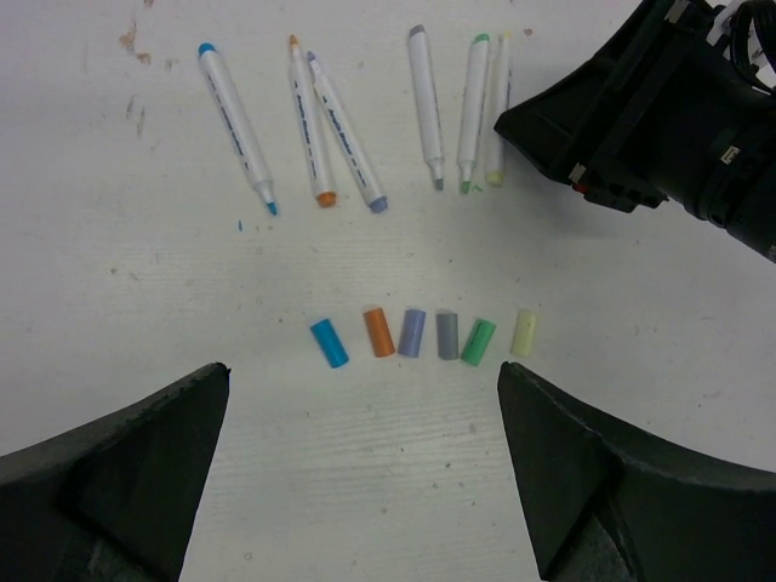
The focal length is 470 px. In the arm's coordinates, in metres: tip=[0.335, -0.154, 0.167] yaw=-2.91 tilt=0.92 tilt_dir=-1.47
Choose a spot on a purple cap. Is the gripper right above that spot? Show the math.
Purple cap: pixel (414, 318)
Spot straight below the gripper: (337, 350)
Offset right in the picture ≈ 0.049 m
Offset up in the picture ≈ 0.021 m
Picture right, in the arm's axes = (cos(yaw), sin(yaw)) = (cos(-2.91), sin(-2.91)) = (-0.973, -0.230)
Picture up, in the arm's axes = (-sin(yaw), cos(yaw)) = (0.230, -0.973)
Move = offset right × picture right + offset up × picture up = 0.049 × (-0.973, -0.230) + 0.021 × (0.230, -0.973) = (-0.043, -0.032) m
Goal = tip + move = (0.335, -0.154) + (-0.043, -0.032) = (0.292, -0.186) m
Distance to move = √((-0.043)² + (-0.032)²) = 0.054 m
Lined up (within 0.02 m)? 0.054 ≥ 0.02, so no
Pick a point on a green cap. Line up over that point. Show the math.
Green cap: pixel (483, 330)
Spot straight below the gripper: (337, 350)
Offset right in the picture ≈ 0.097 m
Offset up in the picture ≈ 0.013 m
Picture right, in the arm's axes = (cos(yaw), sin(yaw)) = (cos(-2.91), sin(-2.91)) = (-0.973, -0.230)
Picture up, in the arm's axes = (-sin(yaw), cos(yaw)) = (0.230, -0.973)
Move = offset right × picture right + offset up × picture up = 0.097 × (-0.973, -0.230) + 0.013 × (0.230, -0.973) = (-0.091, -0.035) m
Goal = tip + move = (0.335, -0.154) + (-0.091, -0.035) = (0.244, -0.189) m
Distance to move = √((-0.091)² + (-0.035)²) = 0.097 m
Lined up to begin with (within 0.02 m)? 0.097 ≥ 0.02, so no
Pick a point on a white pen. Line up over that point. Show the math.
White pen: pixel (214, 67)
Spot straight below the gripper: (337, 350)
Offset right in the picture ≈ -0.077 m
Offset up in the picture ≈ 0.173 m
Picture right, in the arm's axes = (cos(yaw), sin(yaw)) = (cos(-2.91), sin(-2.91)) = (-0.973, -0.230)
Picture up, in the arm's axes = (-sin(yaw), cos(yaw)) = (0.230, -0.973)
Move = offset right × picture right + offset up × picture up = -0.077 × (-0.973, -0.230) + 0.173 × (0.230, -0.973) = (0.115, -0.151) m
Goal = tip + move = (0.335, -0.154) + (0.115, -0.151) = (0.450, -0.305) m
Distance to move = √(0.115² + (-0.151)²) = 0.190 m
Lined up to begin with (within 0.02 m)? 0.190 ≥ 0.02, so no
